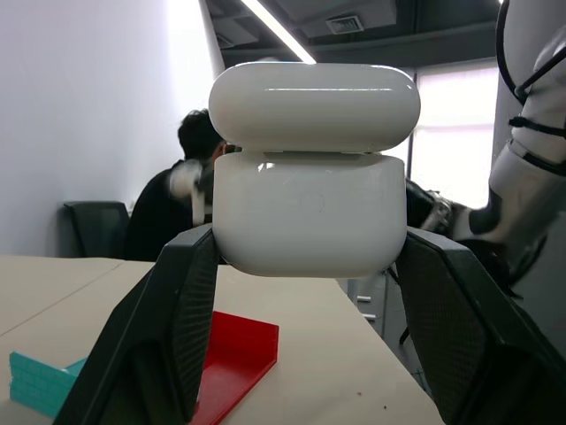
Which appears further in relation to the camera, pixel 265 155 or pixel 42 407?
pixel 42 407

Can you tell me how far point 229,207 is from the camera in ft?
0.290

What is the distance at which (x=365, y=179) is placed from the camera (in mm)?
88

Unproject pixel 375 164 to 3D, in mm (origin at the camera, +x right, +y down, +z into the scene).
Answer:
(24, -13, 88)

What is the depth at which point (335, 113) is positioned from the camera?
7.8cm

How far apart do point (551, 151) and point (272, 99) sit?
296mm

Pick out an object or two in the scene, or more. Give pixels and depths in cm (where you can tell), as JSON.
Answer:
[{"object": "case", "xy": [309, 212], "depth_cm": 8.7}, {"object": "person", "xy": [178, 212]}]

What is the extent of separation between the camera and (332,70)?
79 millimetres

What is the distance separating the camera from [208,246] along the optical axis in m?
0.087

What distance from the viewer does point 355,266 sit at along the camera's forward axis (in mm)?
87

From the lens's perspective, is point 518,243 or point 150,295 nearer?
point 150,295

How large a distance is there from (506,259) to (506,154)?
0.098m

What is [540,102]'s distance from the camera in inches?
10.88

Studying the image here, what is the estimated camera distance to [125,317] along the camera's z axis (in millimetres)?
63

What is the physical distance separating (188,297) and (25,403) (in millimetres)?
297

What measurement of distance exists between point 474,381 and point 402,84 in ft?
0.204

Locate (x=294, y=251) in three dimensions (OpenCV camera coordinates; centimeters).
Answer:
(0.3, 0.9, 8.6)
